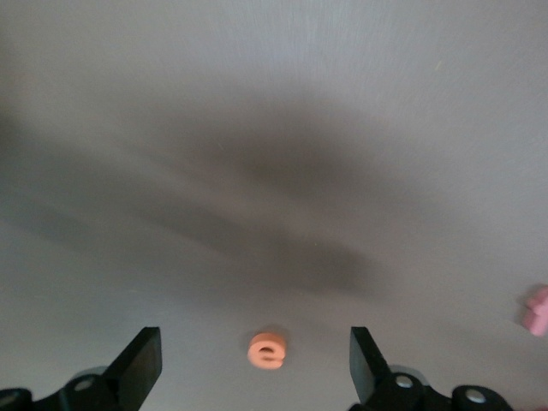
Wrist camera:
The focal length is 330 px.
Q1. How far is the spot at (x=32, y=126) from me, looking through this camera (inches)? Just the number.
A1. 7

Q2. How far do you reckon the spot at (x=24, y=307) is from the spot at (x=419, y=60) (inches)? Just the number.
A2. 11

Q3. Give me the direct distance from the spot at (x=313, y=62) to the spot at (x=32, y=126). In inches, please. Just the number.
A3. 6

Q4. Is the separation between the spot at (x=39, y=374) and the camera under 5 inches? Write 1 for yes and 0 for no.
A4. 0

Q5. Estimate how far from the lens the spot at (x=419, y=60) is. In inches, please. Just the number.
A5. 6

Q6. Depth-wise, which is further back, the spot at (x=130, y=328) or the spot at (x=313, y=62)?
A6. spot at (x=130, y=328)

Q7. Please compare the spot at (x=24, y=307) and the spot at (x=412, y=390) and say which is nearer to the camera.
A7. spot at (x=412, y=390)

